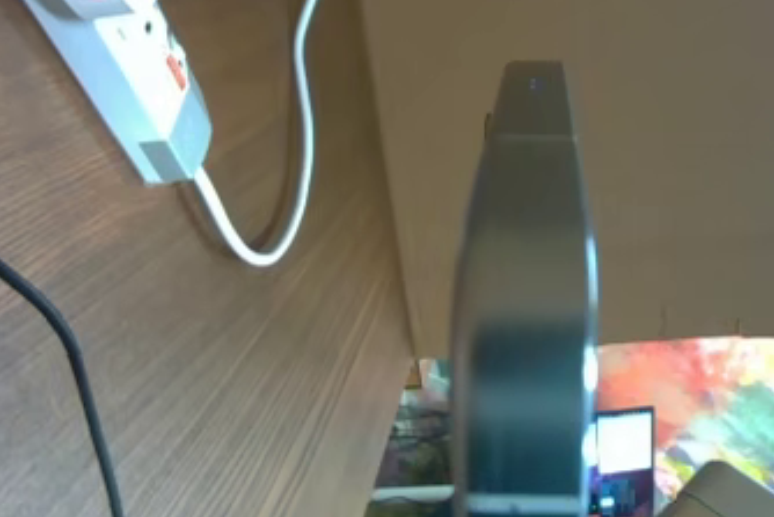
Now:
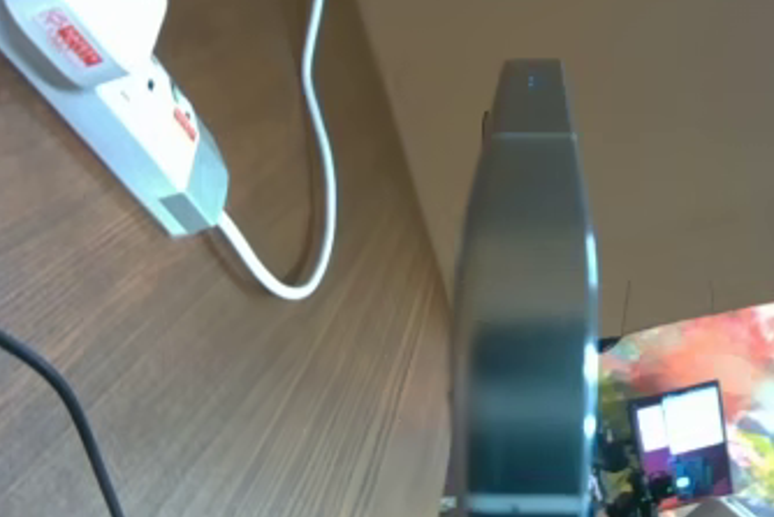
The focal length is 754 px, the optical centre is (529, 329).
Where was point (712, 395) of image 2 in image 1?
[646, 420]
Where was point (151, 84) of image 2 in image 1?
[149, 27]
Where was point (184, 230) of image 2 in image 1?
[159, 179]
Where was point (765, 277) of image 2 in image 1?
[716, 310]
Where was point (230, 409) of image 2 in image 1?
[180, 366]
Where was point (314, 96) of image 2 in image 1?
[303, 67]
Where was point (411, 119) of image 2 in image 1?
[393, 105]
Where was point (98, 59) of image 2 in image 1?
out of view
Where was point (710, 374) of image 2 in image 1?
[647, 400]
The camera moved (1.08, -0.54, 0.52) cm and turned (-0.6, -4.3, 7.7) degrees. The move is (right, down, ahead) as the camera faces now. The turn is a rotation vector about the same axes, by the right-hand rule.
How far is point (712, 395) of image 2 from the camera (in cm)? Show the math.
Same point in image 1: (646, 420)
Lens distortion: small
With the camera's turn undone = (646, 420) rotated by (0.6, 4.3, -7.7) degrees = (715, 393)
Shift in x = 715 − 712 = 3 px, too small to triangulate
Depth by eye ≈ 241.4 cm
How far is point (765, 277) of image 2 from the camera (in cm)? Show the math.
Same point in image 1: (716, 310)
Lens distortion: small
With the camera's turn undone = (716, 310) rotated by (0.6, 4.3, -7.7) degrees = (772, 272)
Shift in x = 772 − 765 = 7 px, too small to triangulate
Depth by eye ≈ 95.7 cm
